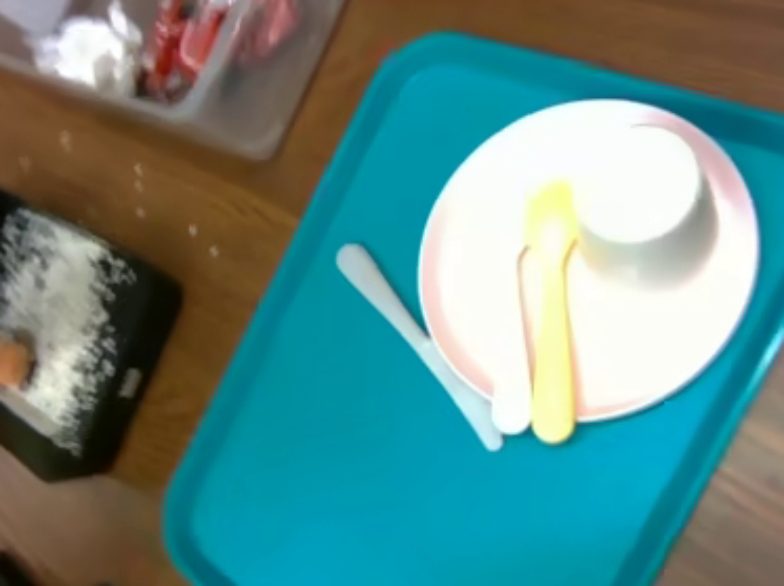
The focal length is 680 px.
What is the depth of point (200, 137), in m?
0.540
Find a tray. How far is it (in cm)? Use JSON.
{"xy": [434, 566], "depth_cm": 40.7}
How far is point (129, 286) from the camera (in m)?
0.560
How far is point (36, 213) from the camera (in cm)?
62.3
